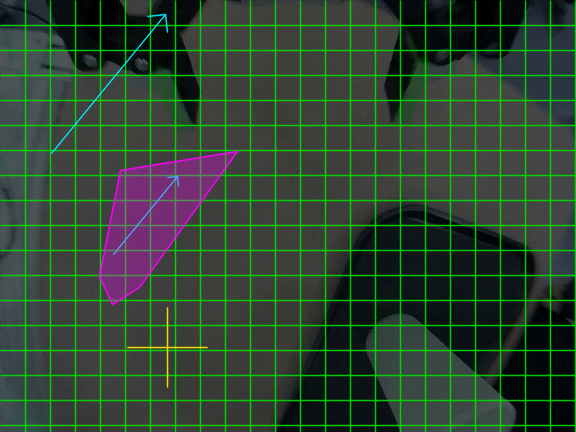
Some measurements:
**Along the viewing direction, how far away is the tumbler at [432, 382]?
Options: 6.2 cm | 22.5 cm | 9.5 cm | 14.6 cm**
22.5 cm

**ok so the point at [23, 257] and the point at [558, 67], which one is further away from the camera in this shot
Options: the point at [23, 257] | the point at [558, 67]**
the point at [558, 67]

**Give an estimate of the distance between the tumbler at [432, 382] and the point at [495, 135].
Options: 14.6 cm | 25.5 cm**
25.5 cm

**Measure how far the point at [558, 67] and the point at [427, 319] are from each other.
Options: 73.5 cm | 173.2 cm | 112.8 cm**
173.2 cm

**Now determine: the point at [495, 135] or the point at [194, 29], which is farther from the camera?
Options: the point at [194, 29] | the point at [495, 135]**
the point at [495, 135]

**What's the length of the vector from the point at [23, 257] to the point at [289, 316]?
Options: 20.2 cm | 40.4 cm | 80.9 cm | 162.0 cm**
40.4 cm

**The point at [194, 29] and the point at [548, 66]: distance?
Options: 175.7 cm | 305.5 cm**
175.7 cm

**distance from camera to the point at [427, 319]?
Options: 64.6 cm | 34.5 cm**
34.5 cm

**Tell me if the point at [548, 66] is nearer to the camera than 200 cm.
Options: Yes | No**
Yes

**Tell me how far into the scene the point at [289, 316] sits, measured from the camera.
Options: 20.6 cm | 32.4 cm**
32.4 cm

